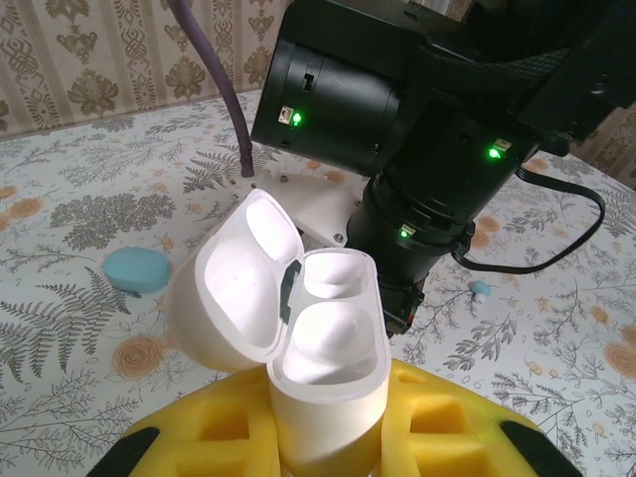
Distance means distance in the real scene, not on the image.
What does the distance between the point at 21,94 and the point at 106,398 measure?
0.452m

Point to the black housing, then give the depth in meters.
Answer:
[348,83], 0.148 meters

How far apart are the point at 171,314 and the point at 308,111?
0.107 meters

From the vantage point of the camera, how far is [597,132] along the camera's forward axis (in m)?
0.698

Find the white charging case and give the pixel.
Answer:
(328, 369)

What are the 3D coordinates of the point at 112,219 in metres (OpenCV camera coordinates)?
(-0.237, -0.023, 0.438)

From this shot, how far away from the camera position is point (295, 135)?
15.8 centimetres

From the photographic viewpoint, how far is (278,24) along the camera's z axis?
0.677 meters

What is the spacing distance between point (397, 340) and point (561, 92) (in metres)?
0.294

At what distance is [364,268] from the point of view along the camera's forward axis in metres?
0.096

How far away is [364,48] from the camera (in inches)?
5.58

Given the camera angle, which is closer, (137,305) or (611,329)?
(137,305)

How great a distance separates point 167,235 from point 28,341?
16.0cm

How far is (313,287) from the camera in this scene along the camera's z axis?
91mm

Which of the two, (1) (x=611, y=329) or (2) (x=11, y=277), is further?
(1) (x=611, y=329)

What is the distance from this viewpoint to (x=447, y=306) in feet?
1.371

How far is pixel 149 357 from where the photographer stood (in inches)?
13.22

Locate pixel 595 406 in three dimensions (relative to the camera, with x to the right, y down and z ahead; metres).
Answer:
(0.259, 0.158, 0.361)

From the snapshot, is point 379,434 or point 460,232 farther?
point 460,232
